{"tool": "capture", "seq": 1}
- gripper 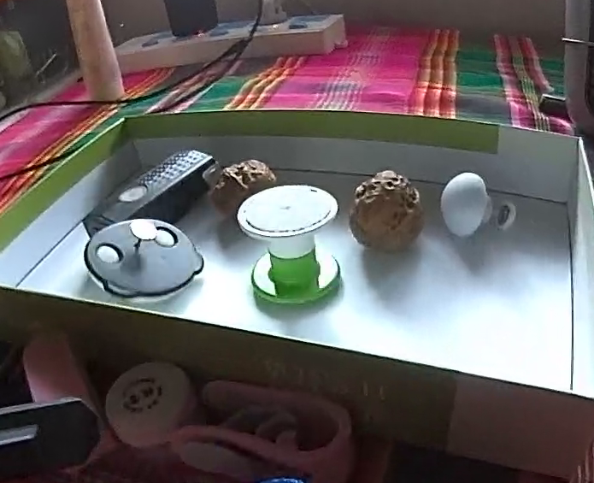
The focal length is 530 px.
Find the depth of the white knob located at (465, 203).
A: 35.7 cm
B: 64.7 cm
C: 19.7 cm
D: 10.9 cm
C
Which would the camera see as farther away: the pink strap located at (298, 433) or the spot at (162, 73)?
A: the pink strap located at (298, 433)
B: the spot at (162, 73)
B
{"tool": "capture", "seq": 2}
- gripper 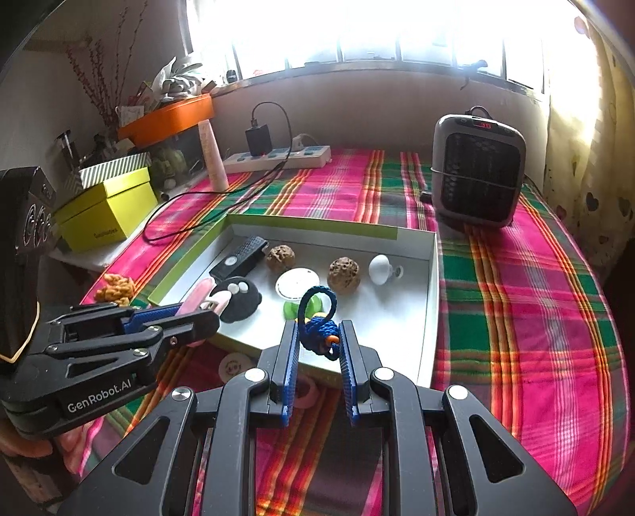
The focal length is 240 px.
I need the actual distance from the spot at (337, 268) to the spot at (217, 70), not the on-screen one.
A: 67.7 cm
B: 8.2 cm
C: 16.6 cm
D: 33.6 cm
A
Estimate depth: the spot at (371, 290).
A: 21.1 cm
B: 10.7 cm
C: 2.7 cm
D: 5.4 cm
A
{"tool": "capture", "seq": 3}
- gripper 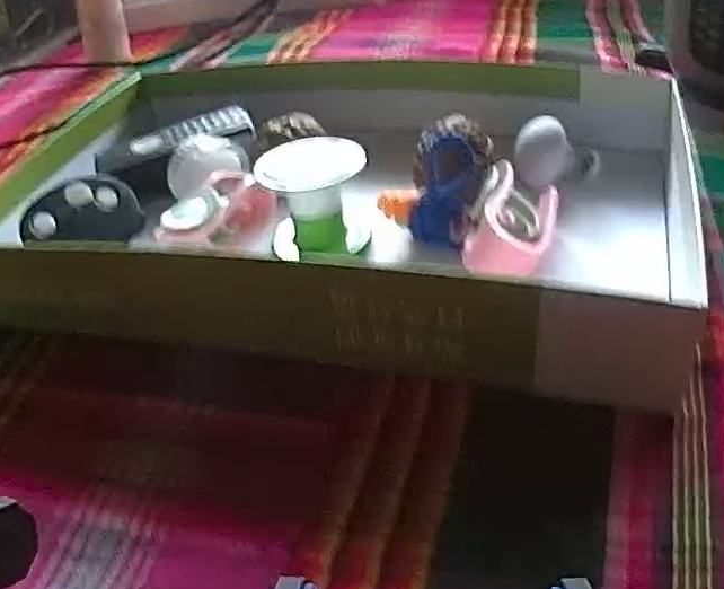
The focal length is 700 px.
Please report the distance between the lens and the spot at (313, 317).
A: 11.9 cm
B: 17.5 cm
B
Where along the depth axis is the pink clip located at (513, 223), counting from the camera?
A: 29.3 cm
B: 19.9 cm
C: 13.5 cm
B
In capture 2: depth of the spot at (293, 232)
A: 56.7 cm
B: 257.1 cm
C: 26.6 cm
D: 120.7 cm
C
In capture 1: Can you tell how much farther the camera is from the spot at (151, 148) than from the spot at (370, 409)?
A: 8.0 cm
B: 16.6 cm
B
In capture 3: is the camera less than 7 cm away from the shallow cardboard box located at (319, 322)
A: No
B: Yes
A
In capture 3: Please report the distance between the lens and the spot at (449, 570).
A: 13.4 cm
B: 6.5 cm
A
